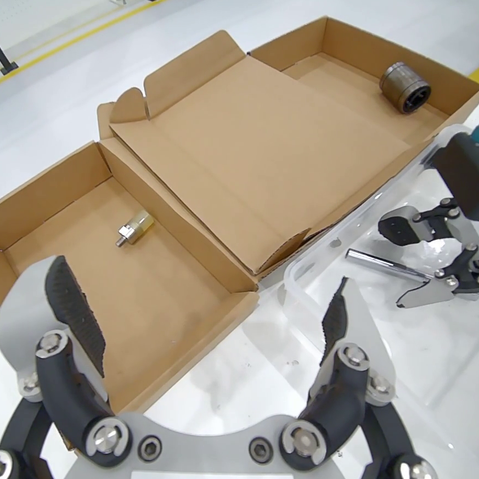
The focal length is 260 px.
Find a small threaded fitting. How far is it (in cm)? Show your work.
Position in the image: (133, 230)
Opposite edges: (117, 246), (149, 214)
Apparent size = √((149 - 117)² + (246 - 214)²) = 45 px
Real size ≈ 6.1 cm
Distance = focal length · real size / apparent size = 260 · 6.1 / 45 = 35.2 cm
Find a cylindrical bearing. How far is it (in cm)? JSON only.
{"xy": [405, 88], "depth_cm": 39.8}
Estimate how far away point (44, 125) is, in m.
1.636
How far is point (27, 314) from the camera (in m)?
0.082
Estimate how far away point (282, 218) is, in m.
0.305
